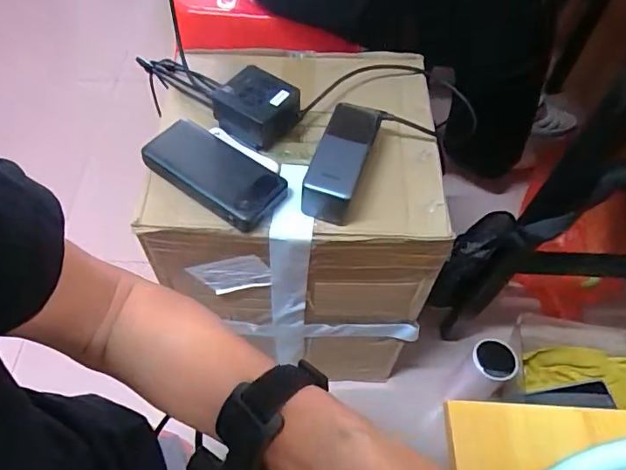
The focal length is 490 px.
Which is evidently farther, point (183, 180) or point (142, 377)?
point (183, 180)

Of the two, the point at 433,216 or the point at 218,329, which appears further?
the point at 433,216

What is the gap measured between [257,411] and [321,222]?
30.4cm

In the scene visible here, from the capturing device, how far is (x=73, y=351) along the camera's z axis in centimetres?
31.0

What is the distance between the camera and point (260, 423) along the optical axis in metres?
0.227

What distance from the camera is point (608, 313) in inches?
39.54

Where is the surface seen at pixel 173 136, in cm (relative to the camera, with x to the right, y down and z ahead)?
(-15.6, -10.9, 53.1)

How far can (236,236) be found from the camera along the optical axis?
511 millimetres

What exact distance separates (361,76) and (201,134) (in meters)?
0.221

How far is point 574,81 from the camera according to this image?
121.0 centimetres

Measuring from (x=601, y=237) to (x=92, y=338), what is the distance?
0.924 meters

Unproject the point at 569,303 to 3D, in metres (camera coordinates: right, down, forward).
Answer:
(0.513, 0.138, 1.017)

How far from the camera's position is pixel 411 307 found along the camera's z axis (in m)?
0.650

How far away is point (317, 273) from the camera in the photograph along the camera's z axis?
0.572 metres

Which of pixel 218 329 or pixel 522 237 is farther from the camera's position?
pixel 522 237

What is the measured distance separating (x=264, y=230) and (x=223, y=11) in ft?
1.459

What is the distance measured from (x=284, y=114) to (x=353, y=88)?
0.113m

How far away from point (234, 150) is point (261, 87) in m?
0.082

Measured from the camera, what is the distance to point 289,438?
0.224 metres

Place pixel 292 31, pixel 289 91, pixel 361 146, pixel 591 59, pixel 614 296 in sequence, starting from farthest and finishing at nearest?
pixel 591 59 → pixel 614 296 → pixel 292 31 → pixel 289 91 → pixel 361 146

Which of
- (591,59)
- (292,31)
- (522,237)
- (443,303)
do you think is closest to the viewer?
(522,237)

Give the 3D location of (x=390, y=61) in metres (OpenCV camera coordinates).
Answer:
(0.101, -0.230, 0.653)

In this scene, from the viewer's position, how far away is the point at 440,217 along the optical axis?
52.1 cm
